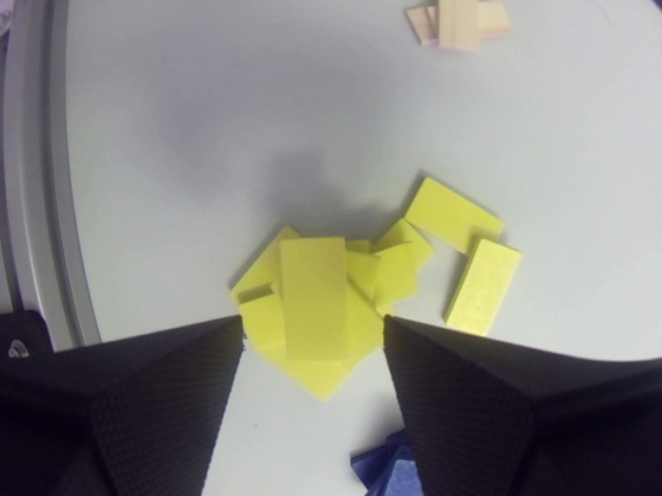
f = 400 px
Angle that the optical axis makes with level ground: 85 degrees
